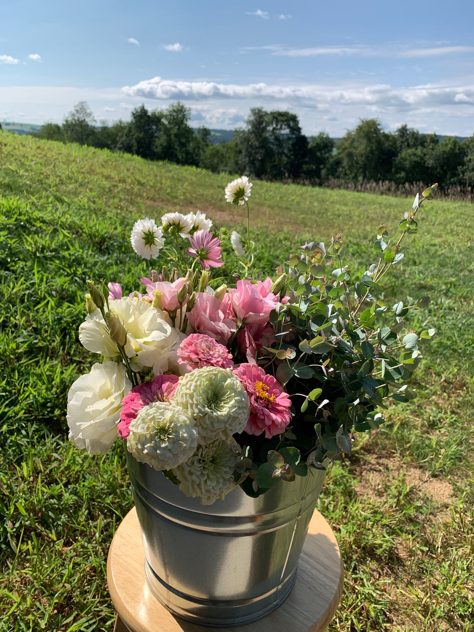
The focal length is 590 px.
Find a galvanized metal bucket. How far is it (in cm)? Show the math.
Position in the image: (222, 545)
Edge pixels: (143, 541), (300, 549)
Size in the image = √((300 - 143)² + (549 - 541)²) = 157 px
Physical size ≈ 18.5 cm
Distance from the camera = focal length × physical size / size in the image = 590 × 18.5 / 157 = 69.5 cm
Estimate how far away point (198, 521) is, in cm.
64.5
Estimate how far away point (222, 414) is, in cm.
56.4
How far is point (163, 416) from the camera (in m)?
0.564
